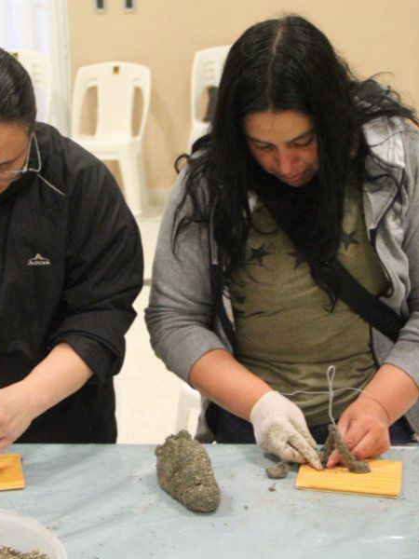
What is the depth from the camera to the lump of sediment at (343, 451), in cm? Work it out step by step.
Opposite edges: (328, 424), (368, 472)
Real size across the view ≈ 9.8 cm
Size in pixels = sqrt((368 - 328)^2 + (472 - 424)^2) = 62 px
Focal length ≈ 850 px
Depth = focal length * real size / size in pixels = 850 * 9.8 / 62 = 134.4 cm
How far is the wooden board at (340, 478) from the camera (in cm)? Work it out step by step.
Opposite edges: (298, 469), (403, 479)
Real size across the view ≈ 15.8 cm
Size in pixels = sqrt((403 - 298)^2 + (479 - 469)^2) = 105 px
Depth = focal length * real size / size in pixels = 850 * 15.8 / 105 = 127.9 cm
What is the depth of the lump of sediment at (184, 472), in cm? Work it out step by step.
Opposite edges: (179, 431), (205, 514)
Real size across the view ≈ 12.8 cm
Size in pixels = sqrt((205 - 179)^2 + (514 - 431)^2) = 87 px
Depth = focal length * real size / size in pixels = 850 * 12.8 / 87 = 125.1 cm
